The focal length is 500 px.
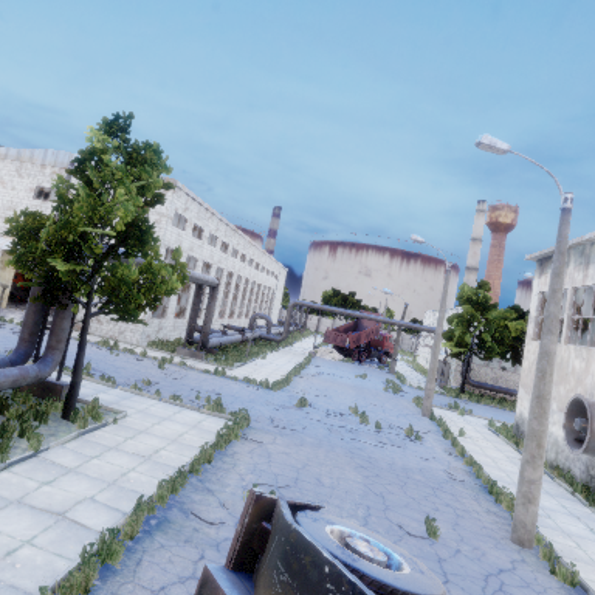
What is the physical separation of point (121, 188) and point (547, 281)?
22.8m

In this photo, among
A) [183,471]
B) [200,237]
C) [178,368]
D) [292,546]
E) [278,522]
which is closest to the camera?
[292,546]

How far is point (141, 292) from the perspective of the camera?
14.9 m

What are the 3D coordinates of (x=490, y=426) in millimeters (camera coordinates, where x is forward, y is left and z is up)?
(31747, -10799, -7213)

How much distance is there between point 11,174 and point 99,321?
13381mm

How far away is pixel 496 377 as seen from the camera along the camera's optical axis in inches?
2036

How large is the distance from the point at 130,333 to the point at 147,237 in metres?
19.3

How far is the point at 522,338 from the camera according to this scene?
145 feet

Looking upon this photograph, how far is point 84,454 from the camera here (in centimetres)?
1199

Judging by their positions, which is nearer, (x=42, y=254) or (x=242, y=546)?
(x=242, y=546)

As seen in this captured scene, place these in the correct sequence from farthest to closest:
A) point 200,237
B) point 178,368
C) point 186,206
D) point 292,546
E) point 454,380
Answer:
point 454,380 > point 200,237 > point 186,206 > point 178,368 > point 292,546

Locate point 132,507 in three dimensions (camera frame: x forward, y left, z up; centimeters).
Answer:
(1012, 337, -416)

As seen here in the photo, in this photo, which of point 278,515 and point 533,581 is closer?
point 278,515

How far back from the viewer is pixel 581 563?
13824 mm

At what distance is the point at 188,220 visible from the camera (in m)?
36.5

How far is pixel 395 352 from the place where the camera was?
53257mm

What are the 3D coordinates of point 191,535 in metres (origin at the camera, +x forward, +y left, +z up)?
(9.71, 2.07, -4.41)

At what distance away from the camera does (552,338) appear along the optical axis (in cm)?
1393

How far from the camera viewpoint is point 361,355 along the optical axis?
59023 millimetres

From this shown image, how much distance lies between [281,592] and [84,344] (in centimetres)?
1196

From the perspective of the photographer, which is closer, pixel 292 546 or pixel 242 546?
pixel 292 546

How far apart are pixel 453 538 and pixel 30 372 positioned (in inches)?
465

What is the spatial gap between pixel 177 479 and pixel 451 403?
95.9 feet
